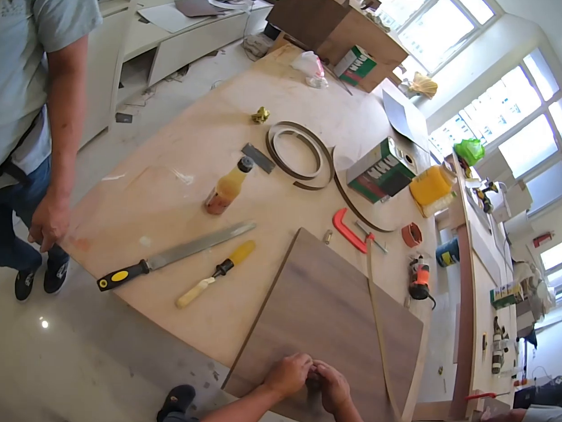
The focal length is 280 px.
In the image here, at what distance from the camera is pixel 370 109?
1.571 metres

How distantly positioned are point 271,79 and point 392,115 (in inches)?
39.64

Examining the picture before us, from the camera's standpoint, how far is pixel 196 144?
75.4 centimetres

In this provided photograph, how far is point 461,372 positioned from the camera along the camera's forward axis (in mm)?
1110

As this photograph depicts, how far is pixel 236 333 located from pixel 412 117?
2102mm

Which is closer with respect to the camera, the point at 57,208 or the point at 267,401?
the point at 57,208

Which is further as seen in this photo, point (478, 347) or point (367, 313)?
point (478, 347)

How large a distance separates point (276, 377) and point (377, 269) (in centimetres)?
55.6

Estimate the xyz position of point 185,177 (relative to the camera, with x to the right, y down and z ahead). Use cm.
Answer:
(-24.4, -8.9, 68.5)

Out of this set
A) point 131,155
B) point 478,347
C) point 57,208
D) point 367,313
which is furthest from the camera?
point 478,347

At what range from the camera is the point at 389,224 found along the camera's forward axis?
105.8 cm

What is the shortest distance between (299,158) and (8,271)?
4.571ft

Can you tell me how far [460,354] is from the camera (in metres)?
1.227

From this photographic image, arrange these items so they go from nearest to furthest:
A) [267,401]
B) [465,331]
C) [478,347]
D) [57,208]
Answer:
1. [57,208]
2. [267,401]
3. [478,347]
4. [465,331]

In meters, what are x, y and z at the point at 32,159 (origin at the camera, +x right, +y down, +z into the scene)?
(-0.517, -0.116, 0.401)

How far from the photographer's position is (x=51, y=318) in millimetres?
865

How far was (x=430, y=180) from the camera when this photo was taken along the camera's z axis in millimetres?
1247

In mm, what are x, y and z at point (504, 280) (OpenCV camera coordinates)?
(1945, 563, 1756)

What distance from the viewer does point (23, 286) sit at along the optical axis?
815 millimetres

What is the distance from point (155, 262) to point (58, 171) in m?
0.279

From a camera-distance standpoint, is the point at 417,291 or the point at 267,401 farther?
the point at 417,291

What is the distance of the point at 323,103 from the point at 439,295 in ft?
8.365

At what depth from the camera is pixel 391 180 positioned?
0.950 metres
